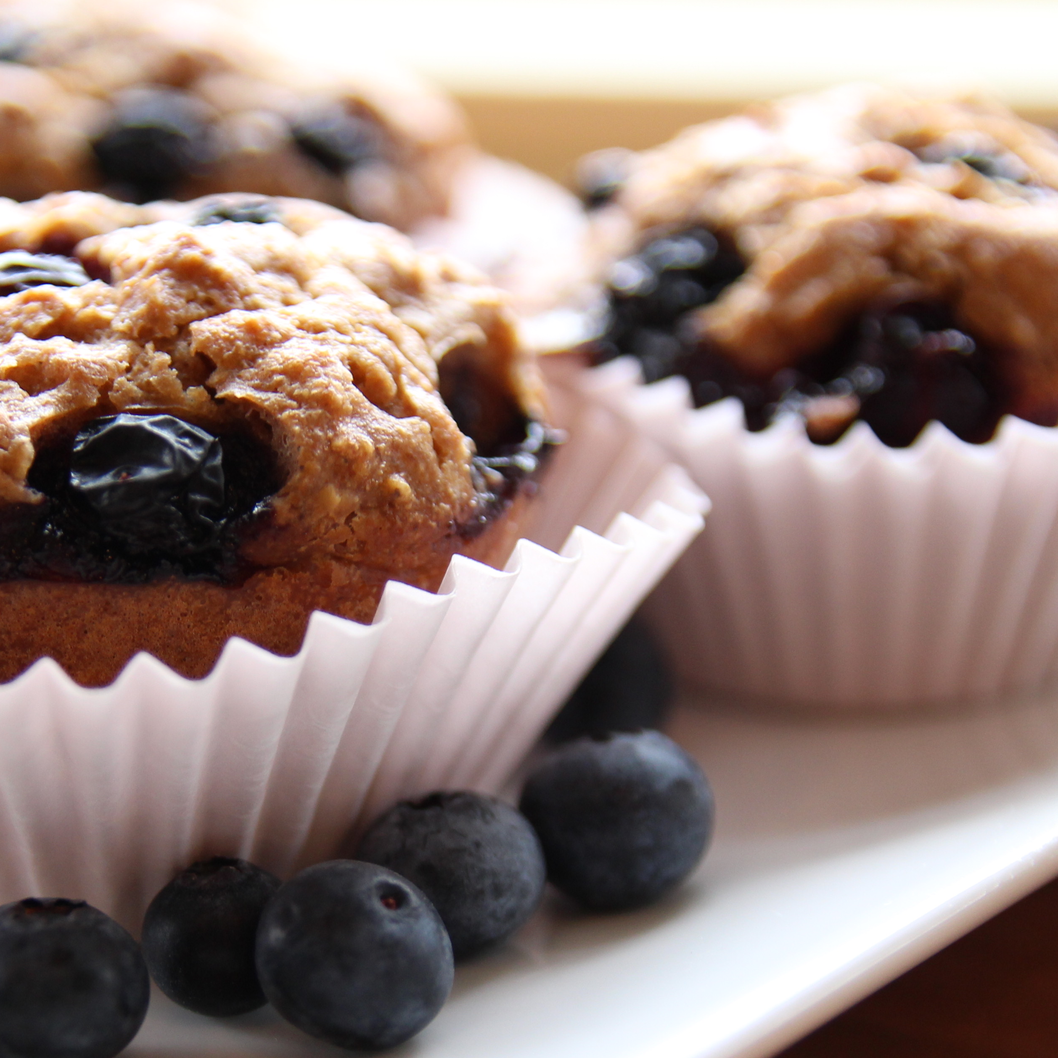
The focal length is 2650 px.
1. How wide is the loose blueberry at (353, 955), so I know how far to open the claw?
13 mm
